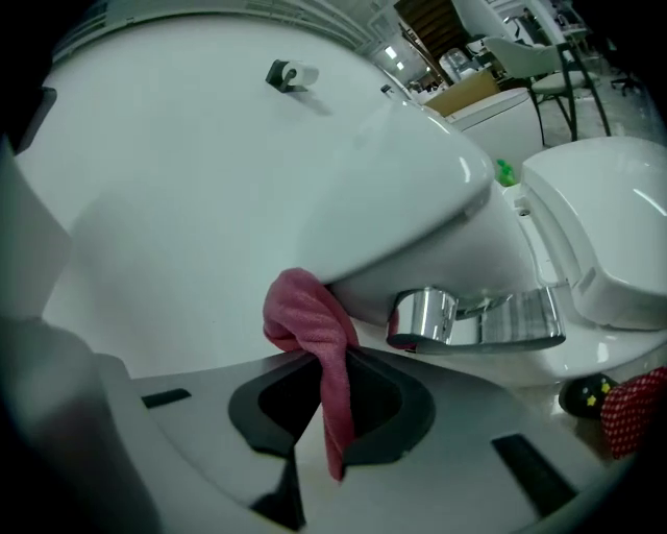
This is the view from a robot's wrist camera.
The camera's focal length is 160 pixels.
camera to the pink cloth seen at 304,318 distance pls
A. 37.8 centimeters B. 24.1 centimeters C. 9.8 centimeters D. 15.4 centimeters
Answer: C. 9.8 centimeters
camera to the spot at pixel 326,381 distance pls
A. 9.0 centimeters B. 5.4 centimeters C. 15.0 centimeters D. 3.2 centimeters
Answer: A. 9.0 centimeters
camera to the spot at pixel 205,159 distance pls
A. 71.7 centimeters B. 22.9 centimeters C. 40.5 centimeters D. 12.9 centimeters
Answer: B. 22.9 centimeters
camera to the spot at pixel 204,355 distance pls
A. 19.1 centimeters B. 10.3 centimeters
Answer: A. 19.1 centimeters
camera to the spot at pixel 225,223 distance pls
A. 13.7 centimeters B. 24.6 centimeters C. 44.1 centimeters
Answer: B. 24.6 centimeters
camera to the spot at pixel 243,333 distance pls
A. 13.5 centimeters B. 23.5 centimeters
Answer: B. 23.5 centimeters
